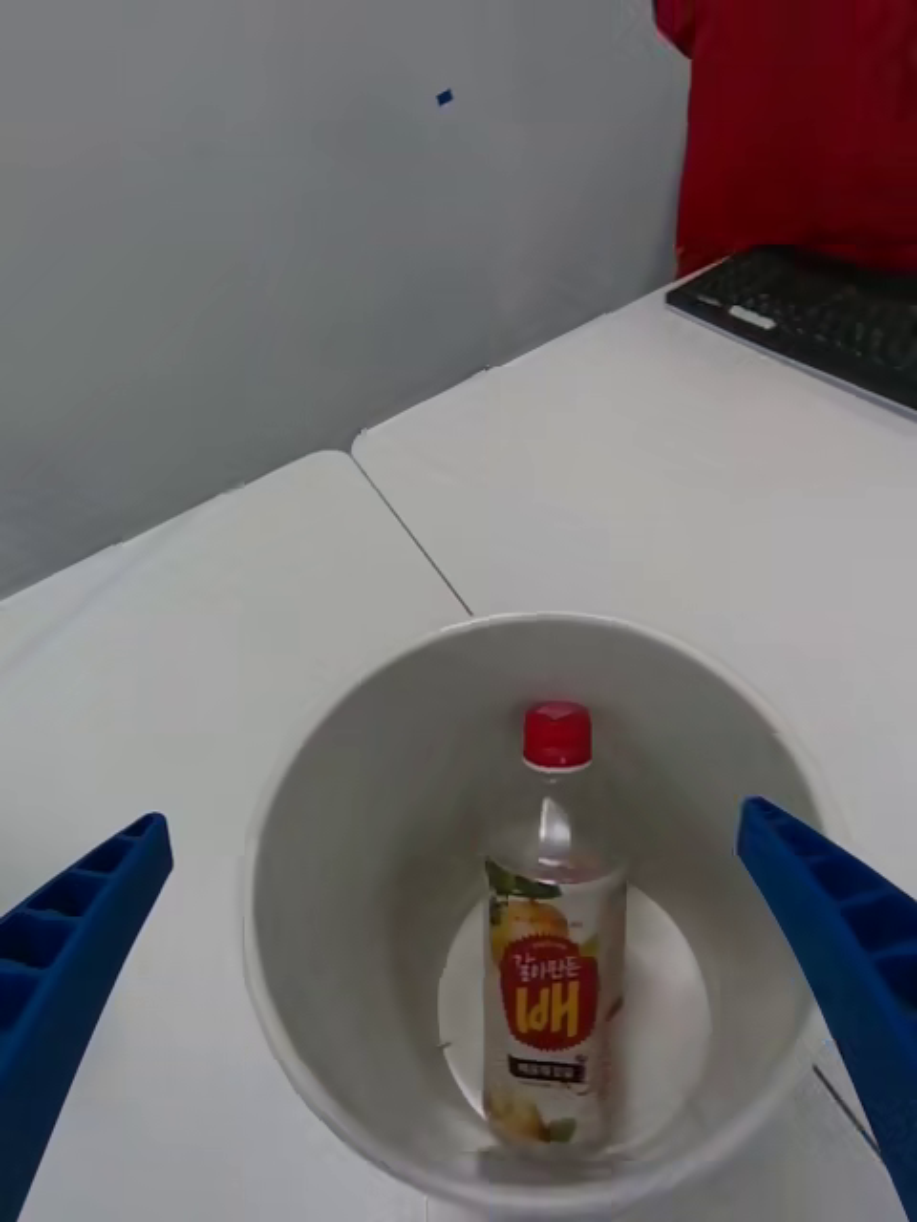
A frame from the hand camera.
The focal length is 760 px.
**the bottle at pixel column 554, row 902, width
Round it.**
Just about 6 cm.

**How long is the bottle at pixel column 554, row 902 in reality? Round it.**
It's about 21 cm long.

**Does the fruit-printed label at pixel column 553, row 982 surpass 4 cm in width? Return a boolean.**
true

**how far apart the bottle at pixel column 554, row 902 and the fruit-printed label at pixel column 553, row 982
Round it.**
~4 cm

**Judging by the image, how wide do you think the red cap at pixel column 554, row 732 is? Round it.**
Around 3 cm across.

